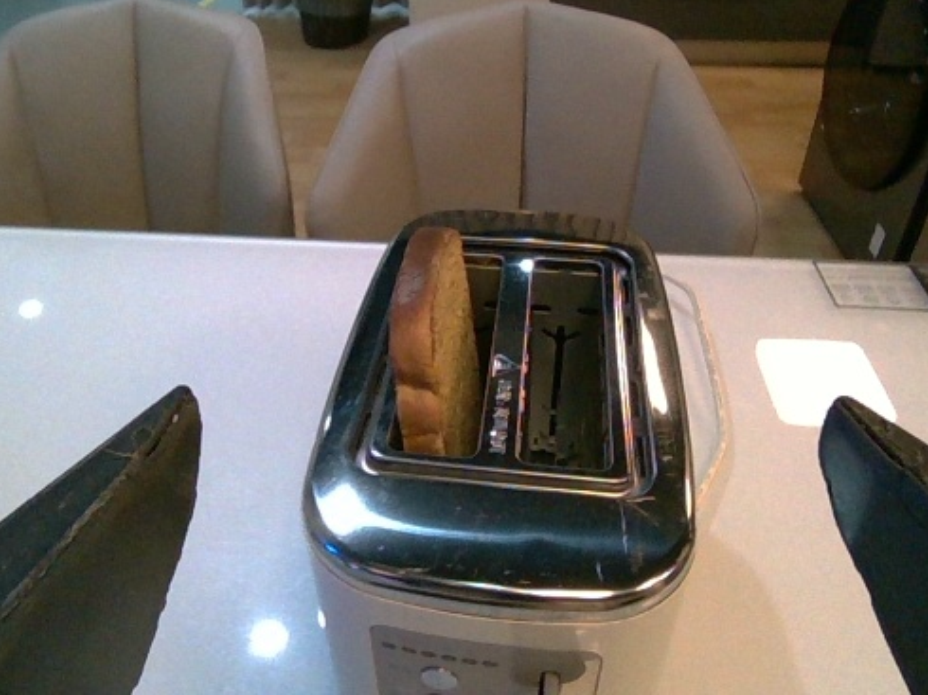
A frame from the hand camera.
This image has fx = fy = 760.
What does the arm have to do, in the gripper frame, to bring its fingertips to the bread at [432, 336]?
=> Left 0.014 metres / down 0.114 metres / forward 0.172 metres.
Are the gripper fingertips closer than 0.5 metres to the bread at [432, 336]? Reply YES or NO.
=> YES.
